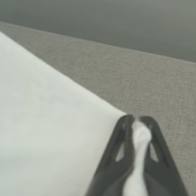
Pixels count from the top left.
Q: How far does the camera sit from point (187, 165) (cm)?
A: 28.8 centimetres.
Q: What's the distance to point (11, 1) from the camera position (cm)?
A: 58.0 centimetres.
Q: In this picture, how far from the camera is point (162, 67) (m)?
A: 0.365 metres.
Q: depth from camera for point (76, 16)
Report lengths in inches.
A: 22.1 inches.
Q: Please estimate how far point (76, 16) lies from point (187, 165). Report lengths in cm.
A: 38.1 centimetres.
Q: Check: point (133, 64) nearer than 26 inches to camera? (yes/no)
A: Yes.
